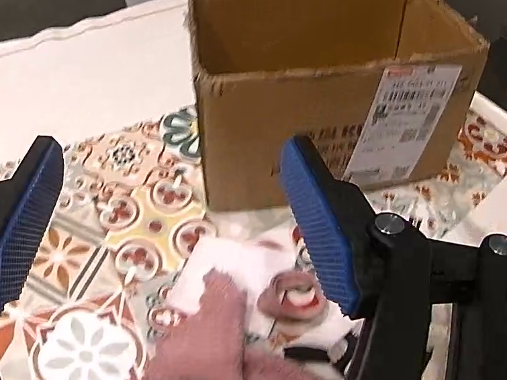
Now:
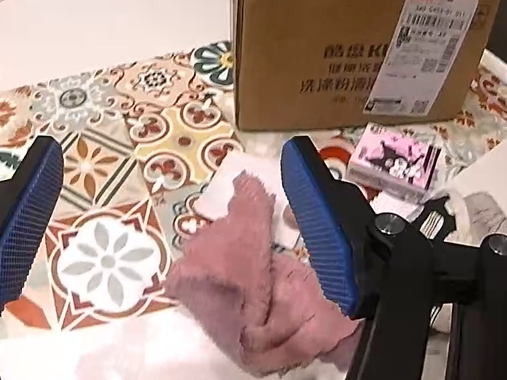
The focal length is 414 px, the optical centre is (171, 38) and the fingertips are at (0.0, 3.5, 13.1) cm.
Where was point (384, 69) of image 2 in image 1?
[360, 146]
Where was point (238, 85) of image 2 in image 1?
[205, 171]
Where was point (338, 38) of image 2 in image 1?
[307, 125]
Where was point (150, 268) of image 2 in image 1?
[126, 362]
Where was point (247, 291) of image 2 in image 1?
out of view
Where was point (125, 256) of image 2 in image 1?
[102, 351]
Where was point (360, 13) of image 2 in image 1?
[332, 100]
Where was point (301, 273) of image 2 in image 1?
[274, 366]
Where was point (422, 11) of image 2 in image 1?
[399, 88]
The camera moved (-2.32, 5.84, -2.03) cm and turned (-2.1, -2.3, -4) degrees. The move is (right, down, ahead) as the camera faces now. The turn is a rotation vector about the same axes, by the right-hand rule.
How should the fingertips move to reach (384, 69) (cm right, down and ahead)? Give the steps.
In image 1: (360, 146)
Lens distortion: too large to triangulate
Depth ~ 30.9 cm
Right of the camera ~ 17.5 cm
Down from the camera ~ 2.6 cm
From the fingertips = (right, down, depth) - fingertips = (17.5, 2.6, 30.9) - (0.0, 3.5, 13.1) = (17.5, -0.9, 17.8) cm
Between the fingers? no
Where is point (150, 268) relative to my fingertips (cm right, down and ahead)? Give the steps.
In image 1: (126, 362)
Lens distortion: too large to triangulate
Depth ~ 25.5 cm
Right of the camera ~ -1.5 cm
Down from the camera ~ 16.0 cm
From the fingertips = (right, down, depth) - fingertips = (-1.5, 16.0, 25.5) - (0.0, 3.5, 13.1) = (-1.5, 12.5, 12.4) cm
Between the fingers? no
